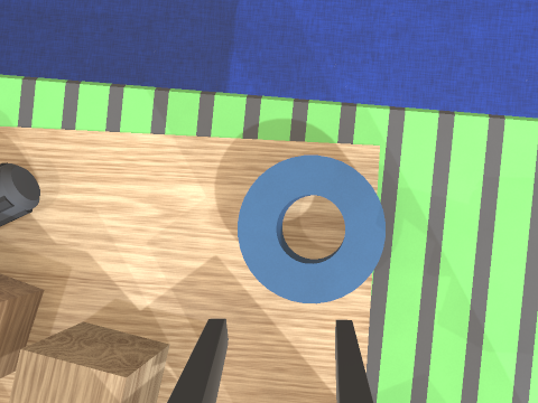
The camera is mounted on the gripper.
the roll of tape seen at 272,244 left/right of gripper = Left.
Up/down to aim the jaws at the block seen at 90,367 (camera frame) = Down.
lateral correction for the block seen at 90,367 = Left: 85 mm.
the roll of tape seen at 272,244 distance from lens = 224 mm.
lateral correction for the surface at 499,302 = Right: 98 mm.
